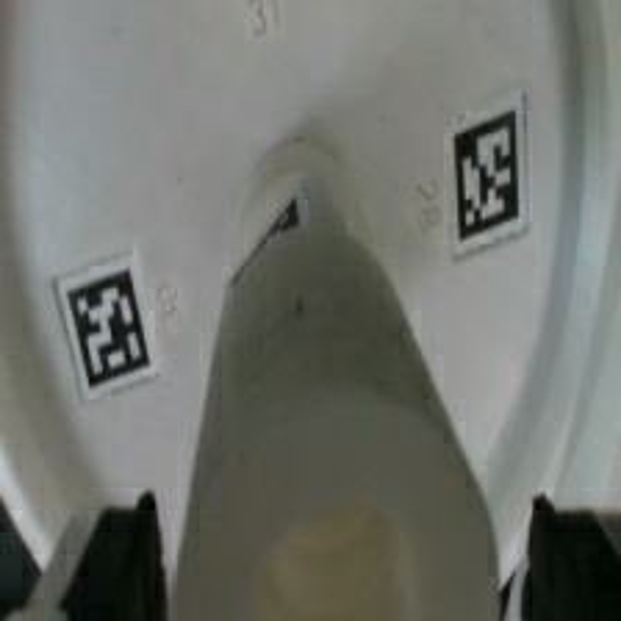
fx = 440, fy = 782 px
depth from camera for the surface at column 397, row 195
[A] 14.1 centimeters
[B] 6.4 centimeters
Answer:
A
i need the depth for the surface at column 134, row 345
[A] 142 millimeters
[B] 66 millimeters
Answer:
A
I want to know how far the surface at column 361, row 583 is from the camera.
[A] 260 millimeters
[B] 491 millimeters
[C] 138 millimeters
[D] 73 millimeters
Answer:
D
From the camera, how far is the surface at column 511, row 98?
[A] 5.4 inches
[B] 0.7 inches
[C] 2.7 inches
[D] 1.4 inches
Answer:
A
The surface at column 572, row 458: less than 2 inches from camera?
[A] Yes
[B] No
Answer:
B
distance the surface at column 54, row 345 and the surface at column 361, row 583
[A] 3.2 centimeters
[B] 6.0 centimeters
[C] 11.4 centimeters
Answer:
C
